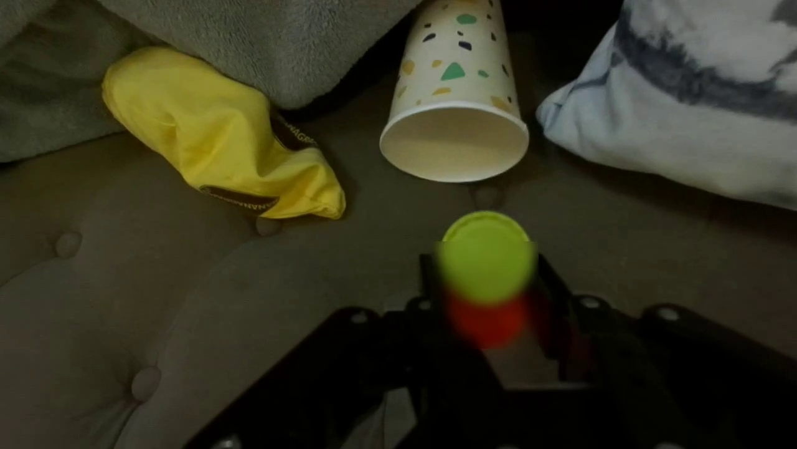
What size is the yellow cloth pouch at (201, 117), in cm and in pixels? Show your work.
Actual size ≈ 15.7 cm
Edges: (130, 54), (310, 213)
Size in pixels = √((310 − 130)² + (213 − 54)²) = 240 px
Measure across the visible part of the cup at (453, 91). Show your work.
Actual size ≈ 7.2 cm
Edges: (395, 91), (515, 91)
Size in pixels = 515 − 395 = 120 px
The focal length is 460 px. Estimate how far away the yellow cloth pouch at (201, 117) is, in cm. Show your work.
Distance = focal length × actual size / size in pixels = 460 × 15.7 / 240 = 30.1 cm
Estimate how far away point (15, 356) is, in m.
0.299
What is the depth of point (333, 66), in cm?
28.9
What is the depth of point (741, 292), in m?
0.268
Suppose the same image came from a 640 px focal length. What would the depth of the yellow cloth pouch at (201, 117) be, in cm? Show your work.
Distance = focal length × actual size / size in pixels = 640 × 15.7 / 240 = 41.9 cm
